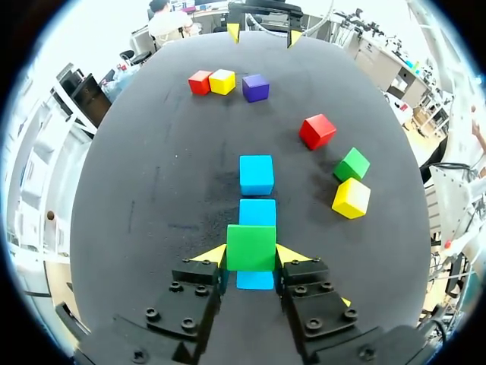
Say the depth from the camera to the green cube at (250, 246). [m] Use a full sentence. The green cube at (250, 246) has a depth from the camera of 0.092m.
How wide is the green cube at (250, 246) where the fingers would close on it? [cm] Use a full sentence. Width-wise, the green cube at (250, 246) comes in at 3.1cm.
